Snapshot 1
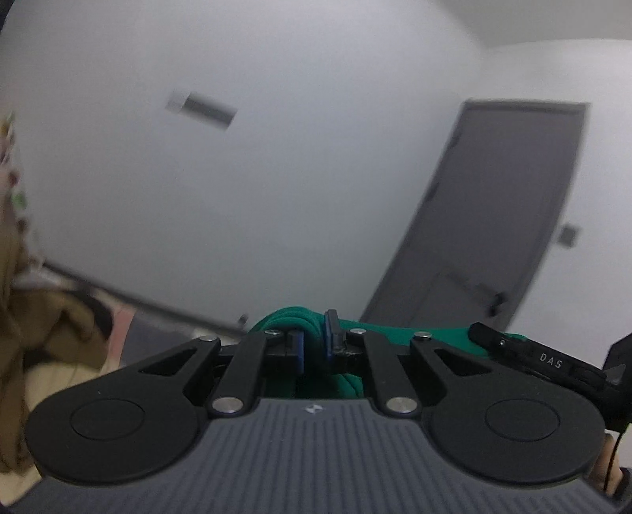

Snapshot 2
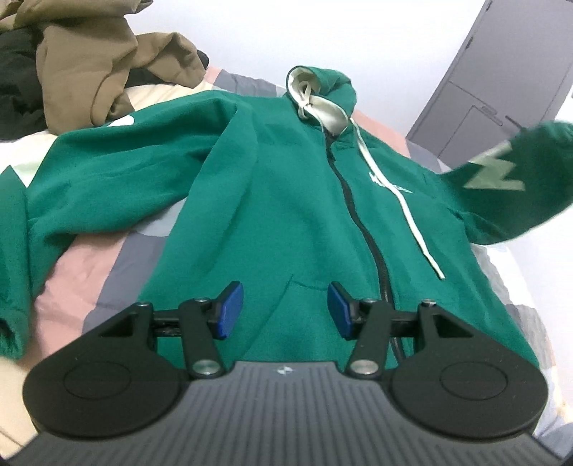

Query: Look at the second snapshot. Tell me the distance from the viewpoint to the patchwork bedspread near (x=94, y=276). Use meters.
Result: 0.19 metres
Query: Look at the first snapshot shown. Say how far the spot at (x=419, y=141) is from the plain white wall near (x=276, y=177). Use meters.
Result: 0.99 metres
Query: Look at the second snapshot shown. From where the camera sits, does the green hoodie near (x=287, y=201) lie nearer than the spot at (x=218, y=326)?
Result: nope
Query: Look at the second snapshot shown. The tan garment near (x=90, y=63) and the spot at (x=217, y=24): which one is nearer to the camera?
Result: the tan garment near (x=90, y=63)
